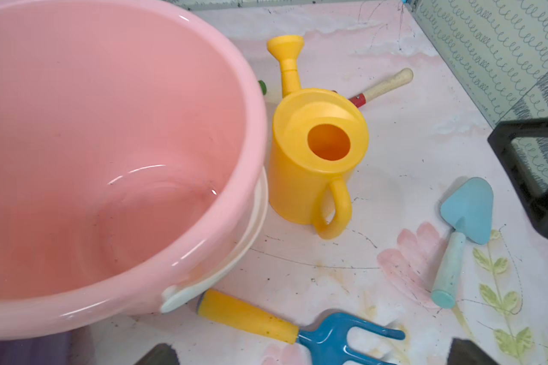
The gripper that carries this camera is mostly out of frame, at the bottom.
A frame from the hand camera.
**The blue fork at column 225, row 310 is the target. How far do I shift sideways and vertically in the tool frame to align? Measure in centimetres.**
8.5 centimetres left and 13.2 centimetres down

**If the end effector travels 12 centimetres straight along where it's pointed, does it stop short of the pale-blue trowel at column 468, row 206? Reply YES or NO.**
YES

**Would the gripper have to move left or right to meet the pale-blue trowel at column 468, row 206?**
Right

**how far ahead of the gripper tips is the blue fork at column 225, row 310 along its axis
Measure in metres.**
Approx. 0.141 metres

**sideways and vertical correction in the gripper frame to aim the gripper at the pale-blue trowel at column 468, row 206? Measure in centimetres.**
21.9 centimetres right and 10.8 centimetres down

